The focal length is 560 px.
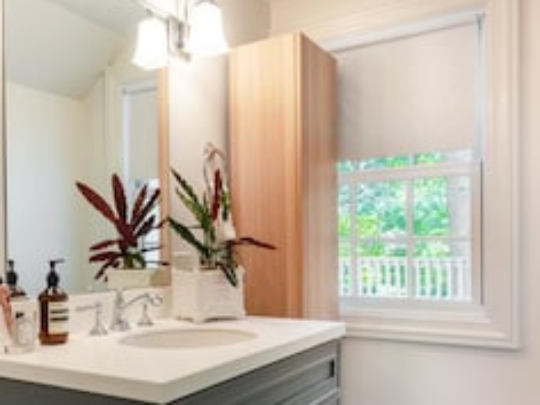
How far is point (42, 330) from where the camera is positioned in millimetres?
1364

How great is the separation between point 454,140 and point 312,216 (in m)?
0.70

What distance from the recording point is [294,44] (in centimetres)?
231

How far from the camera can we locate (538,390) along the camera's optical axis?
225cm

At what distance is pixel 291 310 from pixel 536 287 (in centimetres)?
95

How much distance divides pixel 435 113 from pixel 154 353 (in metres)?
1.77

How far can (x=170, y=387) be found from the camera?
985mm

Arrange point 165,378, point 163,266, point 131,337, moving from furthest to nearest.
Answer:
1. point 163,266
2. point 131,337
3. point 165,378

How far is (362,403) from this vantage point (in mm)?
2534

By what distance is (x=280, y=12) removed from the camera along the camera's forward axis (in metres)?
2.86

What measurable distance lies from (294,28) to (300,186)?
3.15 feet

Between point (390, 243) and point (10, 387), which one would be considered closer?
point (10, 387)

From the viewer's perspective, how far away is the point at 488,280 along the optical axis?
93.4 inches

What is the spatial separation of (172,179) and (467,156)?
127 centimetres

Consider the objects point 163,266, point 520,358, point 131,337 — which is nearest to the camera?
point 131,337

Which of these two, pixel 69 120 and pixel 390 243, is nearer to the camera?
pixel 69 120

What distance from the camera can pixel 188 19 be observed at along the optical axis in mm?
2170

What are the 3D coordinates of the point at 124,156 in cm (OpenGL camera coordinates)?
(-50, 14, -184)

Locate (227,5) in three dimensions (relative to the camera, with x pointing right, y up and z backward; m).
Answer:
(-0.21, 0.83, -2.51)

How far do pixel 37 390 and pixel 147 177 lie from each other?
0.95 m

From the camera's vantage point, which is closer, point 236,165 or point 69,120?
point 69,120

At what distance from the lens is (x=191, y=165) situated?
85.2 inches

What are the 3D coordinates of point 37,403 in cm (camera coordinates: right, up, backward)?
(-51, -44, -111)
